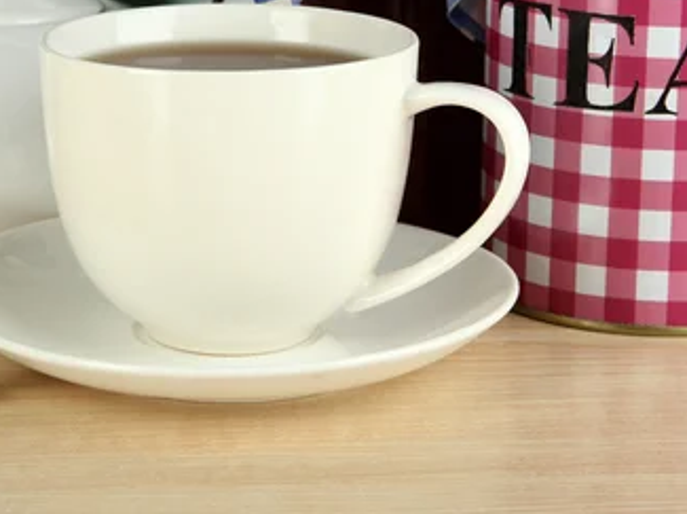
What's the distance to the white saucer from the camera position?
Approximately 660 millimeters.
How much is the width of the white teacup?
I'd say 116 millimeters.
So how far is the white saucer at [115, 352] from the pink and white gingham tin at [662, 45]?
About 164 millimeters apart.
